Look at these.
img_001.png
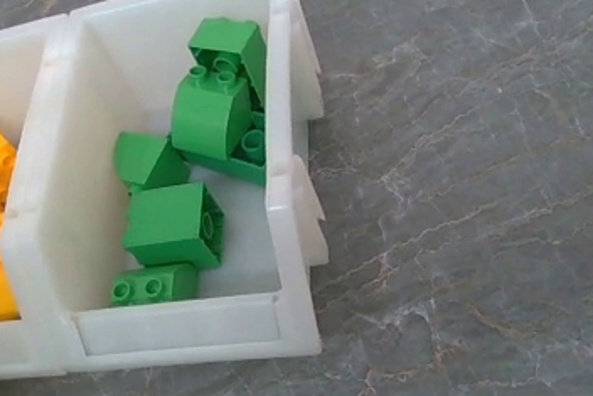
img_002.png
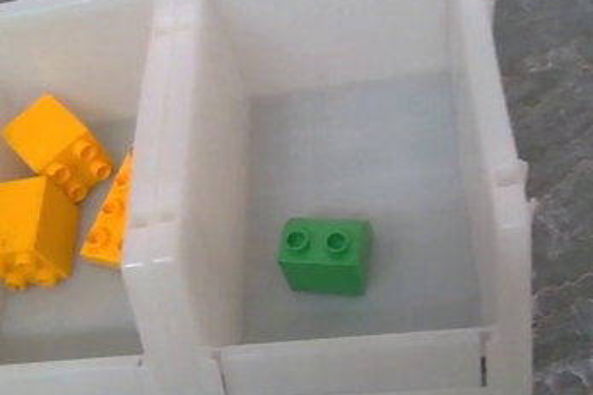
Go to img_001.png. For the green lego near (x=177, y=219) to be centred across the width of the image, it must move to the right.
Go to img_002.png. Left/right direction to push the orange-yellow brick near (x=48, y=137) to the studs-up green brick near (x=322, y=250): right.
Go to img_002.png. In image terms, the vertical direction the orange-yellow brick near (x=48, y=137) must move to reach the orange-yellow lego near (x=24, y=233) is down.
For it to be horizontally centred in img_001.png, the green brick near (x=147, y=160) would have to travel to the right.
